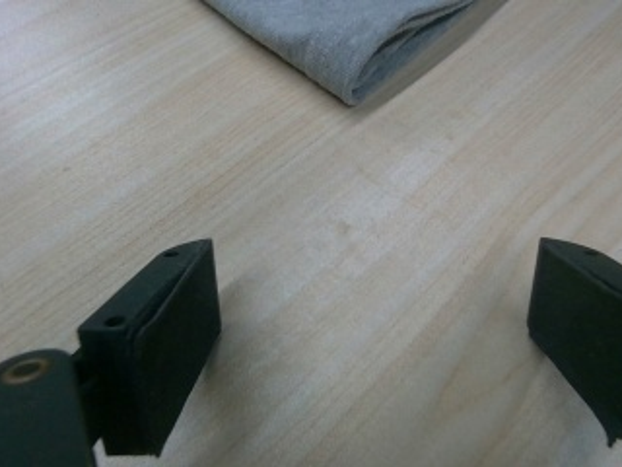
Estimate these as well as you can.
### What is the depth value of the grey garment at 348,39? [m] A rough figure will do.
Roughly 0.13 m.

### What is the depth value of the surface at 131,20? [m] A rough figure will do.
Roughly 0.16 m.

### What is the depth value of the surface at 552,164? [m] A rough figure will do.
Roughly 0.12 m.

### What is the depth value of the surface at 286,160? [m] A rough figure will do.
Roughly 0.13 m.

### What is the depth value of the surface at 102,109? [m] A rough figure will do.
Roughly 0.14 m.

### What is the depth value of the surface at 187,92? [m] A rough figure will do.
Roughly 0.14 m.

